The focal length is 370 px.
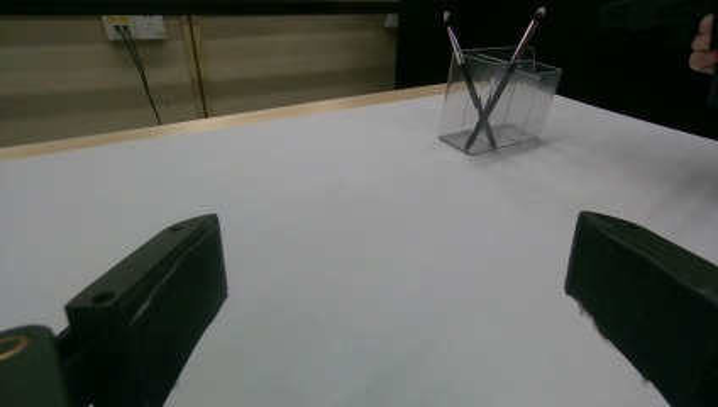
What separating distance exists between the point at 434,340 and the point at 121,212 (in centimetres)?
24.7

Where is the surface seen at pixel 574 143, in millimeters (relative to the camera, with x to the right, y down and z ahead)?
(270, -76, 460)

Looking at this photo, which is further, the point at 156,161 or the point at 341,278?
the point at 156,161

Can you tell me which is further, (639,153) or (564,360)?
(639,153)

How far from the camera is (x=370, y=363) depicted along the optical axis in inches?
7.37

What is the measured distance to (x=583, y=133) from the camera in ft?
1.61

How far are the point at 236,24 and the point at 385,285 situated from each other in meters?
1.43

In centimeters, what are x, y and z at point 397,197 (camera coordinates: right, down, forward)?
(3.3, -0.6, 32.6)

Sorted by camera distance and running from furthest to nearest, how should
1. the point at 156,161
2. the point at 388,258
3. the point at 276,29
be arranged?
the point at 276,29 → the point at 156,161 → the point at 388,258

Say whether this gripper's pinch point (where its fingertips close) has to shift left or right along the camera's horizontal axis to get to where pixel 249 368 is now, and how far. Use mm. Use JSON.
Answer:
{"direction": "left", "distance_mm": 64}

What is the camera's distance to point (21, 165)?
32.8 centimetres

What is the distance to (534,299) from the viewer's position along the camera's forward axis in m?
0.23

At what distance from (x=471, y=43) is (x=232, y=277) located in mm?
1303

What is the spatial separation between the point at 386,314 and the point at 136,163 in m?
0.28

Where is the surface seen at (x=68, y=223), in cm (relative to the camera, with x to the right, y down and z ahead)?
(-21.2, 1.4, 26.6)

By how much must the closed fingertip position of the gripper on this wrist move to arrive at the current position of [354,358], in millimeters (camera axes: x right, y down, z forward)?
(-12, 72, 76)

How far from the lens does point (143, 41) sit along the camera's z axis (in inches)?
48.01

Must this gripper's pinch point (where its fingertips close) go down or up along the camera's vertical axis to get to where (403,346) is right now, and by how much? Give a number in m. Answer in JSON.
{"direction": "down", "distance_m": 0.069}

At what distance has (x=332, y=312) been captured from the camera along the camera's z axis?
0.700 feet

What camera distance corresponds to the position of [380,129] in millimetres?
455

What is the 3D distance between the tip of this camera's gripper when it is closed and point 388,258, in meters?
0.15

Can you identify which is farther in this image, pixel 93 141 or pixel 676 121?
pixel 676 121

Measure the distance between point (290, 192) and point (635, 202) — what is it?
1.059ft

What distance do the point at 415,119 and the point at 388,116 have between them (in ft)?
0.12

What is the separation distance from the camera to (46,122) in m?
1.16

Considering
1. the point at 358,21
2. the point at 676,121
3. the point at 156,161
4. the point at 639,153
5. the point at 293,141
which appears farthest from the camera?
the point at 358,21

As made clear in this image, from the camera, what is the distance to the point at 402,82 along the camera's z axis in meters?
1.49
